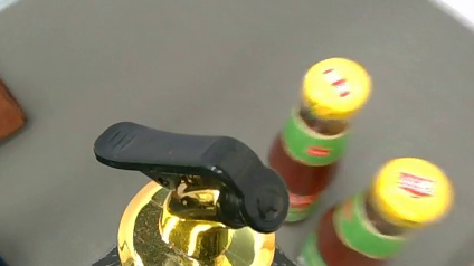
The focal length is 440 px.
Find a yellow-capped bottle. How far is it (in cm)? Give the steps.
Pixel: (363, 230)
Edge pixels: (354, 195), (399, 249)
Size in the image = √((399 − 354)² + (249 − 195)²) = 70 px
True size ≈ 3.9 cm
Distance from the camera = focal length × true size / size in the image = 440 × 3.9 / 70 = 24.5 cm
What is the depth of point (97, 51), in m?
0.473
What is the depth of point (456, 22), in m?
0.481
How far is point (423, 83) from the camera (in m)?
0.451
